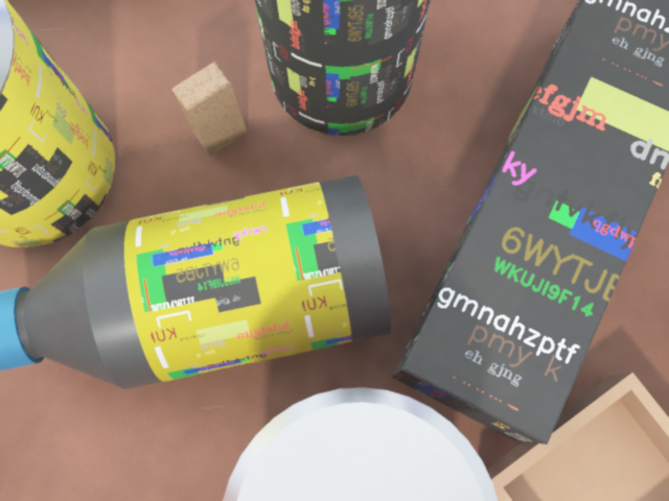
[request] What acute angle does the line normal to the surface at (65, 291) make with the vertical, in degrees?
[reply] 34 deg.
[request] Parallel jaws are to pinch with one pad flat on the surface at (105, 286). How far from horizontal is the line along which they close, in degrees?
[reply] 87 deg.
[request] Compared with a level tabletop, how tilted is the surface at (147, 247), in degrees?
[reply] 23 deg.
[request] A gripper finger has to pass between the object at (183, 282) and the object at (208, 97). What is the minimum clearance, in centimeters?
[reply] 3.5 centimetres.
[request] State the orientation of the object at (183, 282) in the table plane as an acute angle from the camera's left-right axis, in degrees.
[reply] 12 deg.
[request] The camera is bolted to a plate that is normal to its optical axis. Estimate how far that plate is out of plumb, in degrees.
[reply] 77 deg.
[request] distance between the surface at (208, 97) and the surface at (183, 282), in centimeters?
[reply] 7.7 centimetres.
